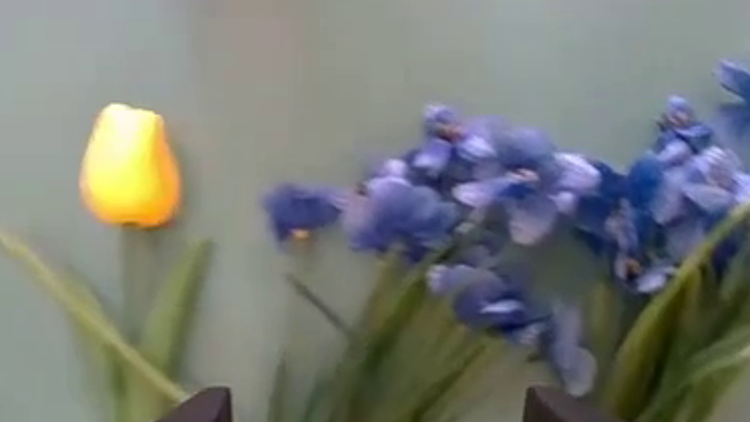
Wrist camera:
Determine whether the yellow tulip at pixel [127, 163] is narrower than 2 cm.
[1] Yes
[2] No
2
Depth to the yellow tulip at pixel [127, 163], please.
[1] 11 cm
[2] 5 cm
[3] 24 cm
[4] 50 cm
3
